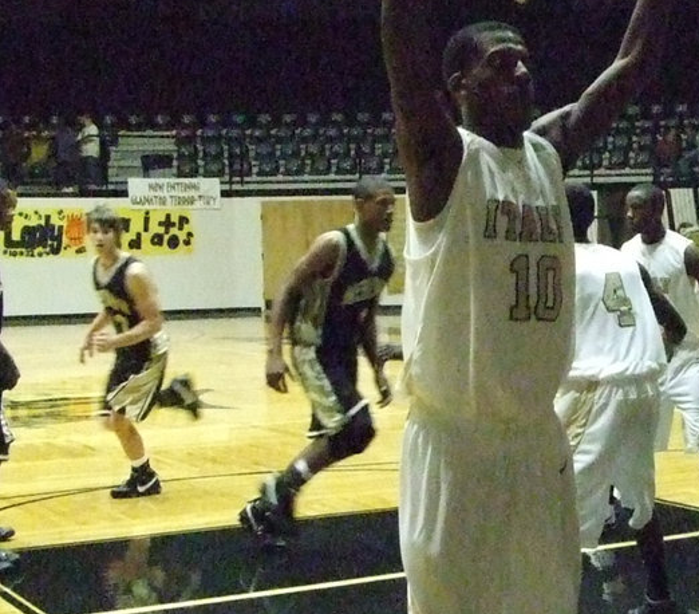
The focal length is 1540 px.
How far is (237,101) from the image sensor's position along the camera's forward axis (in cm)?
3083

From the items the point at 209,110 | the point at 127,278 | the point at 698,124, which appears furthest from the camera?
the point at 209,110

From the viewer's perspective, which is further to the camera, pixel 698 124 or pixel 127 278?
pixel 698 124

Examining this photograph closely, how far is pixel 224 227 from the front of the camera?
27084mm

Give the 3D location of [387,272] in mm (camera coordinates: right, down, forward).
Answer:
(197, -172, 7898)

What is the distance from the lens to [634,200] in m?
6.91

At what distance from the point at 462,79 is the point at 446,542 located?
37.2 inches

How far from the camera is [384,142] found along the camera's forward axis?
28.2m

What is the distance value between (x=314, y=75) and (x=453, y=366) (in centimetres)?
2808

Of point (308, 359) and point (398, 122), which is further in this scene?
point (308, 359)

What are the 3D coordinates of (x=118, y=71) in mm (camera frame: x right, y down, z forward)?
(-4359, -4452, 30533)

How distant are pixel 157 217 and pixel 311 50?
20.0 feet

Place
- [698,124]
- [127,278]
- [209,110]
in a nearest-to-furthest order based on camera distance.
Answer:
[127,278] → [698,124] → [209,110]

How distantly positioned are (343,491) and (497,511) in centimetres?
608

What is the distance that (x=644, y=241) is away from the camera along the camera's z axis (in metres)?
6.93

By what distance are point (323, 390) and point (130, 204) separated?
59.6ft

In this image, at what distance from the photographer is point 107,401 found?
9193 millimetres

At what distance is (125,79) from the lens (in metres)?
30.6

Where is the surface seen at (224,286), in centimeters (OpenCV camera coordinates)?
(-214, -34, 2717)

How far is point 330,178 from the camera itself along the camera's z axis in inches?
1085

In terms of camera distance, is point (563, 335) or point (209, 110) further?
point (209, 110)

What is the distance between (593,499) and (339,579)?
1.58m

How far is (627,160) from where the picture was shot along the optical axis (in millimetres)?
26168
